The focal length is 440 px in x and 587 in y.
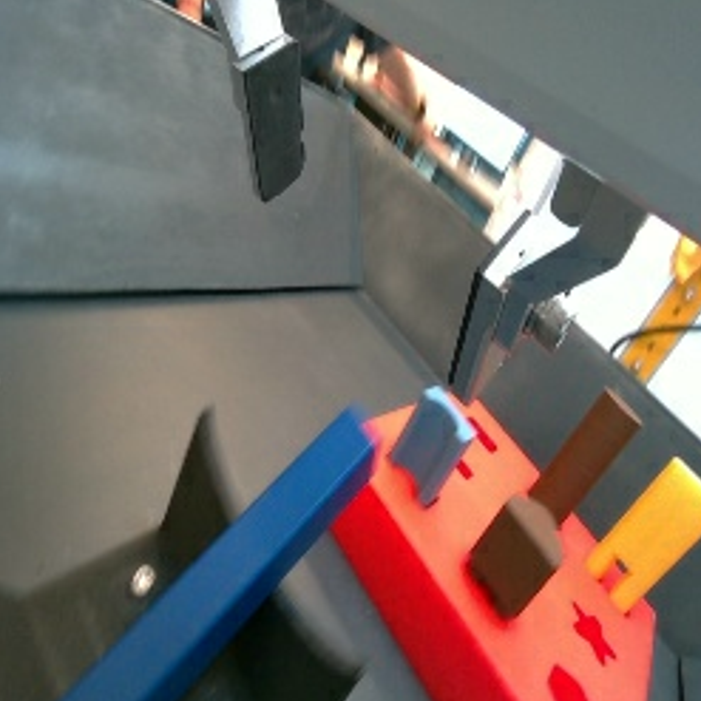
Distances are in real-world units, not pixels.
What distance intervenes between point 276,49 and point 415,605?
0.831 feet

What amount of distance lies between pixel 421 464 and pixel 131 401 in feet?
0.685

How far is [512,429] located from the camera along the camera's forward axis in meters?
0.556

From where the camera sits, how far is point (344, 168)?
0.648m

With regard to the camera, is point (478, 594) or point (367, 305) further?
point (367, 305)

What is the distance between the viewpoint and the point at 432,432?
0.320 metres

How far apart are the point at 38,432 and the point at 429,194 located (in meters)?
0.514

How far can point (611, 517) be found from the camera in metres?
0.505

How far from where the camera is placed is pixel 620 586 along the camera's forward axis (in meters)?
0.370

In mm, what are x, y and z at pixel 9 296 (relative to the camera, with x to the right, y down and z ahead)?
(-239, -28, 305)

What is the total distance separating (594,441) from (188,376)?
336mm

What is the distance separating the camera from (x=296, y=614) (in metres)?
0.200

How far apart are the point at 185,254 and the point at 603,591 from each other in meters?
0.431

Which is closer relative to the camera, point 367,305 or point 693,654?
point 693,654

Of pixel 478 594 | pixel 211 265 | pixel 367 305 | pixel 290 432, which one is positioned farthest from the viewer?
pixel 367 305

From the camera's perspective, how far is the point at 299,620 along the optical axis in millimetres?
198

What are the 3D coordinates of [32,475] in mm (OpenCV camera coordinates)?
(-174, 51, 238)

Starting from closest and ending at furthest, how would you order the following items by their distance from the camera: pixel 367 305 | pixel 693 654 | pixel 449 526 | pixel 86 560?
pixel 86 560
pixel 449 526
pixel 693 654
pixel 367 305

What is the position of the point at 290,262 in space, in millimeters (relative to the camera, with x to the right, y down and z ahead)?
(-72, -79, 533)

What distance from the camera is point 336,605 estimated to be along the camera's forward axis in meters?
0.289

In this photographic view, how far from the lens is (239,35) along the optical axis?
134 millimetres

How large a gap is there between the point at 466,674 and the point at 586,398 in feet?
1.140

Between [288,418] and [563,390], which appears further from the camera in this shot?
[563,390]
